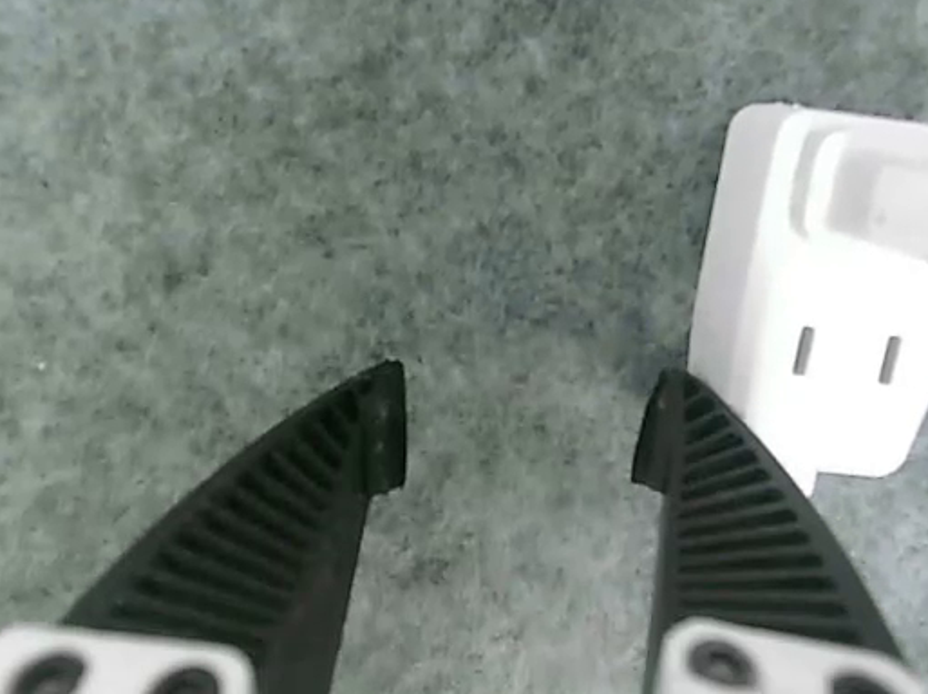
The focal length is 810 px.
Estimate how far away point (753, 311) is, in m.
0.110
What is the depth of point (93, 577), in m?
0.133
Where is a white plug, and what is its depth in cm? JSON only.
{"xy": [852, 223], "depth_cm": 10.0}
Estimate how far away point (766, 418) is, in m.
0.113
